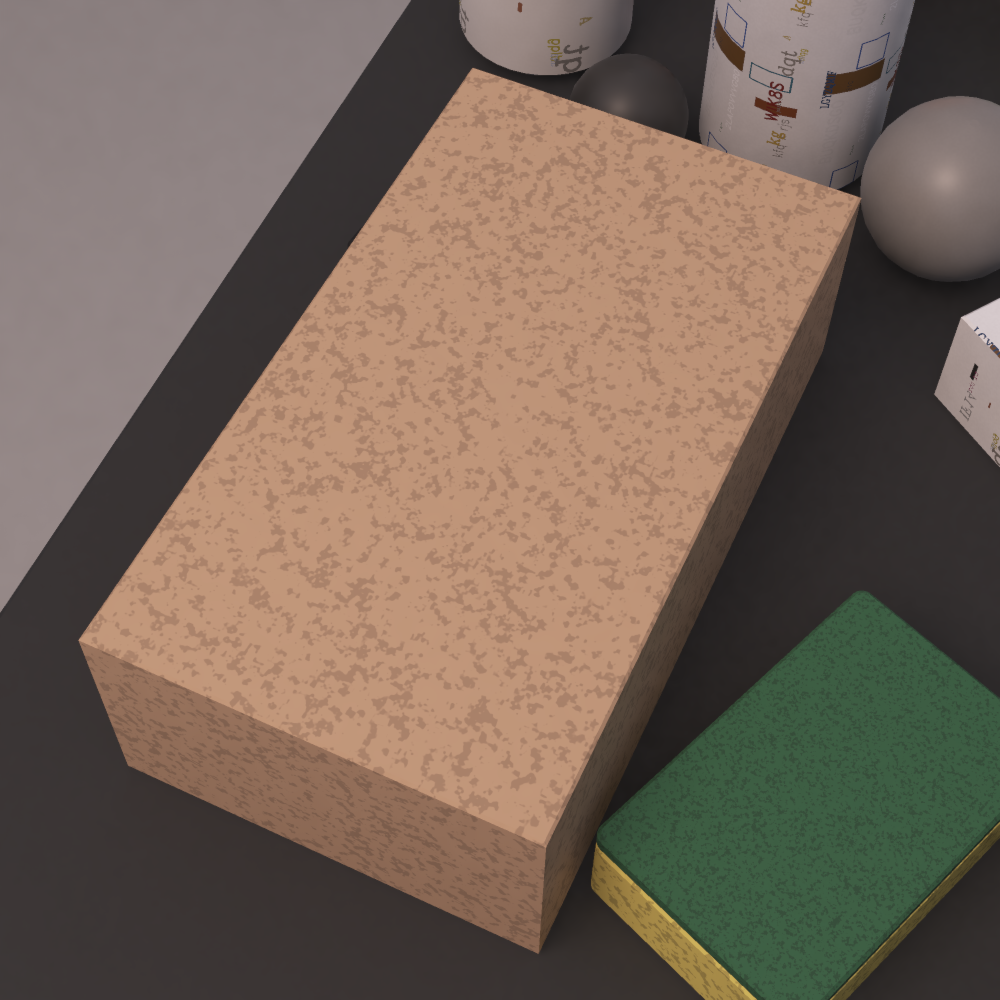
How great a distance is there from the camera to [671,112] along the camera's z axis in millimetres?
564

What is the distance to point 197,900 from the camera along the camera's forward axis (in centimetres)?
45.2

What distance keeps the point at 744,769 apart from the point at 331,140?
0.276m

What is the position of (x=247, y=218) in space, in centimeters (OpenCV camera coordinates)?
(-24.8, -27.6, 173.9)

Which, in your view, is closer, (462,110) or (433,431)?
(433,431)

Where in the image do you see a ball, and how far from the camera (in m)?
(937, 189), 0.525 m

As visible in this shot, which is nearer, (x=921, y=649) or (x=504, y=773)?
(x=504, y=773)

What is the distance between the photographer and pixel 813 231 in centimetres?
48.5

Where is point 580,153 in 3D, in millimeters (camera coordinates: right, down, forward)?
(23, -98, 501)

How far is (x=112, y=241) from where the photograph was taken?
172.1cm

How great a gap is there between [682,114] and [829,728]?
222 mm

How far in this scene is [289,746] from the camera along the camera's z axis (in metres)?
0.408

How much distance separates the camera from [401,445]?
44.5 cm

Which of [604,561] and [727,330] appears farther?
[727,330]

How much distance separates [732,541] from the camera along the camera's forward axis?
0.510 metres

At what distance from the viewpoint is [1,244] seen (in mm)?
1718

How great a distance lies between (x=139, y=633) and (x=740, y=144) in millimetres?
267

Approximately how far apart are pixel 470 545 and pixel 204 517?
0.215ft
